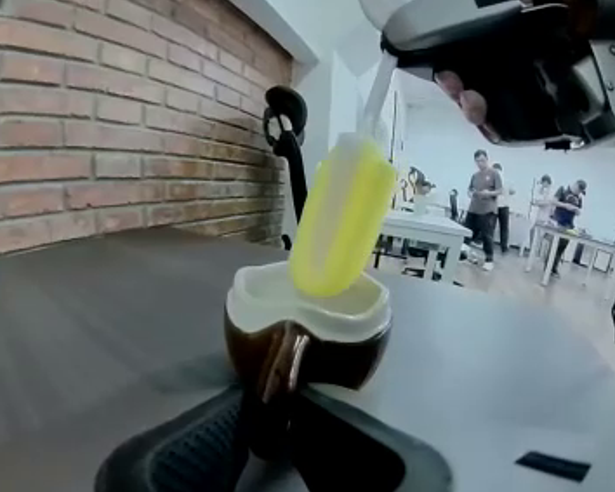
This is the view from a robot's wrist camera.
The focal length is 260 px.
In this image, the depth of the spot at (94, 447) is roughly 8.1 centimeters.
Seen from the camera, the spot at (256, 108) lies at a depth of 86.5 centimeters.
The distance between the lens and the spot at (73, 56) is 30.4 centimeters.
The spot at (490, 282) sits 290.1 centimeters from the camera.
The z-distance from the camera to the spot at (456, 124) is 450.4 centimeters.
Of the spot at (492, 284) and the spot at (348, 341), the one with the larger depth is the spot at (492, 284).
